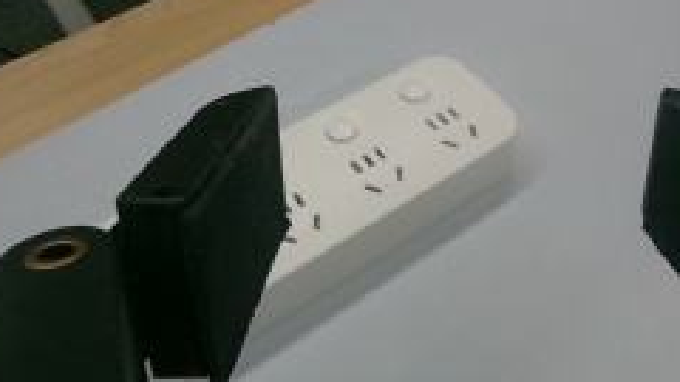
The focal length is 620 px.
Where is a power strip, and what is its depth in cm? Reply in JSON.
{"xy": [403, 151], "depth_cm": 28.1}
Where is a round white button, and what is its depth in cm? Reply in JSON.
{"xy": [341, 128], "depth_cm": 28.8}
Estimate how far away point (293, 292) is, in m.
0.255
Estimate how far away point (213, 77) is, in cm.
35.5
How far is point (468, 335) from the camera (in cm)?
26.0
